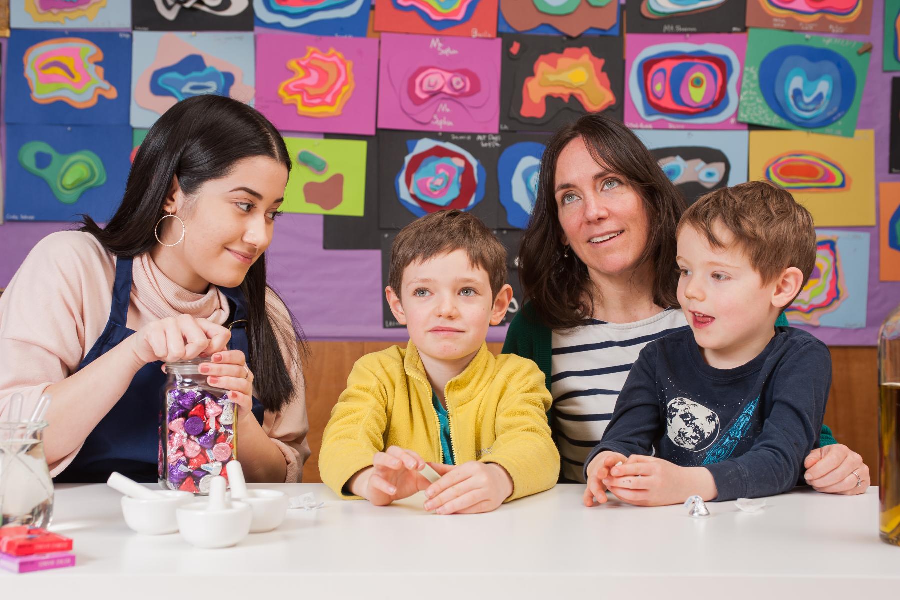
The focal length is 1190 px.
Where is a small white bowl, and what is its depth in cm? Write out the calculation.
Location: (214, 524)
Edge pixels: (178, 524), (249, 523)
Span in pixels = √((249 − 178)² + (524 − 523)²) = 71 px
Actual span ≈ 7.7 cm
Distance = focal length × actual span ÷ span in pixels = 1190 × 7.7 ÷ 71 = 129.1 cm
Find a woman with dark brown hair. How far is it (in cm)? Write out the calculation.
Location: (611, 287)
Edge pixels: (549, 141), (819, 489)
Span in pixels = √((819 − 549)² + (489 − 141)²) = 440 px
Actual span ≈ 77.8 cm
Distance = focal length × actual span ÷ span in pixels = 1190 × 77.8 ÷ 440 = 210.4 cm
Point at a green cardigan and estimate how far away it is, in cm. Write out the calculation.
Location: (541, 351)
Edge pixels: (508, 332), (830, 429)
Span in pixels = √((830 − 508)² + (429 − 332)²) = 336 px
Actual span ≈ 60.3 cm
Distance = focal length × actual span ÷ span in pixels = 1190 × 60.3 ÷ 336 = 213.6 cm
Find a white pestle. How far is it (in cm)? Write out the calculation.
Location: (130, 488)
Edge pixels: (107, 479), (159, 498)
Span in pixels = √((159 − 107)² + (498 − 479)²) = 55 px
Actual span ≈ 6.5 cm
Distance = focal length × actual span ÷ span in pixels = 1190 × 6.5 ÷ 55 = 140.6 cm
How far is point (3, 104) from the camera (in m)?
2.82
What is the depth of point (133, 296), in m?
1.87
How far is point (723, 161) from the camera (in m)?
2.94
